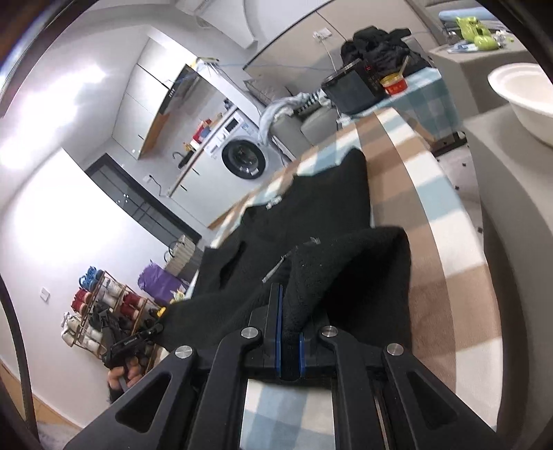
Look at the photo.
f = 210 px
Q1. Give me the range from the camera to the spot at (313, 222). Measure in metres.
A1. I'd say 0.333 meters.

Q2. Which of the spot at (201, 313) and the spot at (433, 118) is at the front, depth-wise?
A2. Going with the spot at (201, 313).

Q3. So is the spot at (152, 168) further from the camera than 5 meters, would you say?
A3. nope

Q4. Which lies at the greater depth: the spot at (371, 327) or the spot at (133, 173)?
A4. The spot at (133, 173).

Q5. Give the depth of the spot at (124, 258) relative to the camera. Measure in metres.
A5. I'd estimate 1.798 meters.

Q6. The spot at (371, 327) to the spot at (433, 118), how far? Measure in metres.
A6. Looks like 1.025 meters.

